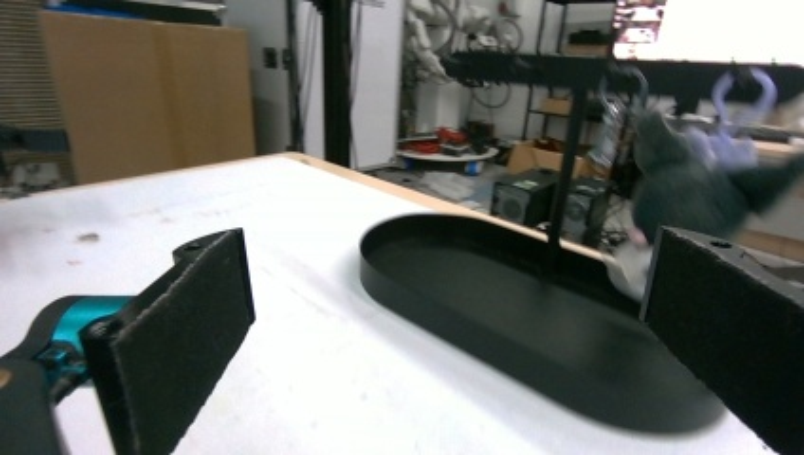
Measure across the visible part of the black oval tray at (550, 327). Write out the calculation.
True size ≈ 29.4 cm
Edges: (383, 224), (721, 411)
Size in pixels = √((721 − 383)² + (411 − 224)²) = 386 px
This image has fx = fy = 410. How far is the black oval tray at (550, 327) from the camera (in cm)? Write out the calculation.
Depth = focal length × true size / size in pixels = 410 × 29.4 / 386 = 31.2 cm
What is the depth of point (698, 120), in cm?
140.8
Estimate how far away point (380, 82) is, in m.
2.523
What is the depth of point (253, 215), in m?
0.491
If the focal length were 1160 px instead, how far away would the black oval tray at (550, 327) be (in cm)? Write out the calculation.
Depth = focal length × true size / size in pixels = 1160 × 29.4 / 386 = 88.4 cm
